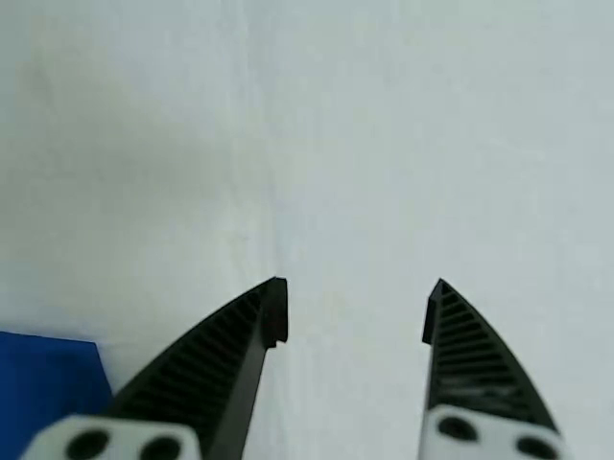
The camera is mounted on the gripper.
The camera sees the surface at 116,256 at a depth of 23.8 cm.
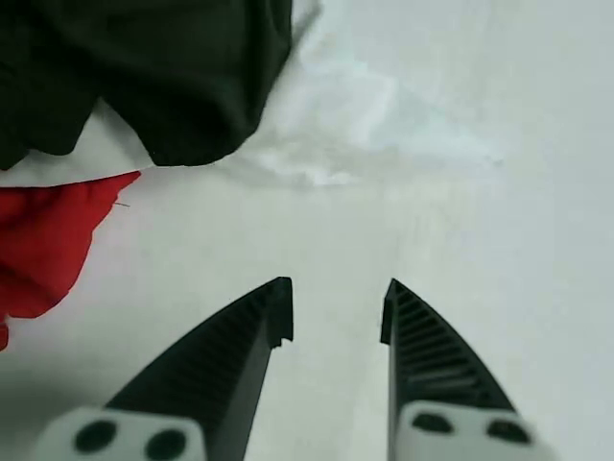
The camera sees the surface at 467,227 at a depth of 23.0 cm.
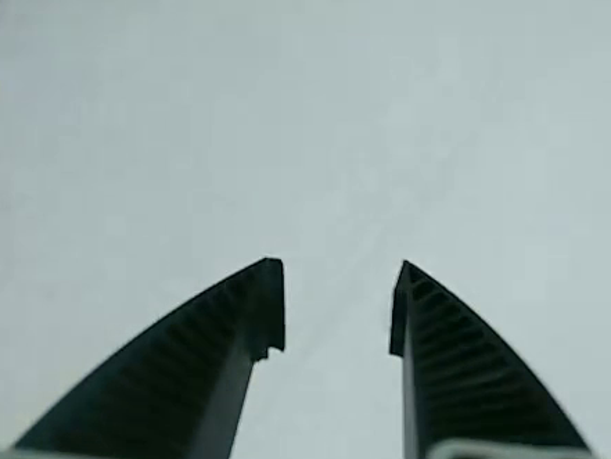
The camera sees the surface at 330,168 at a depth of 28.0 cm.
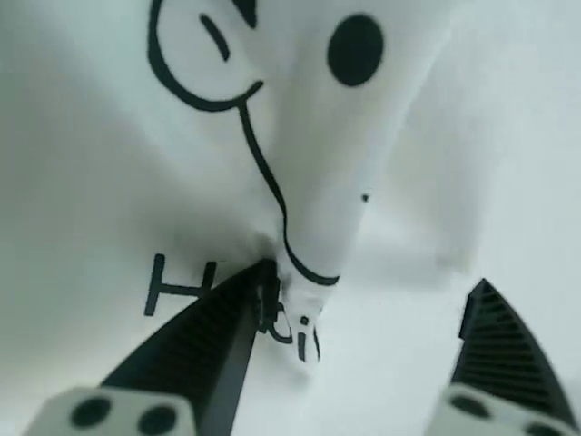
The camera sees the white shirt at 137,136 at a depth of 11.1 cm.
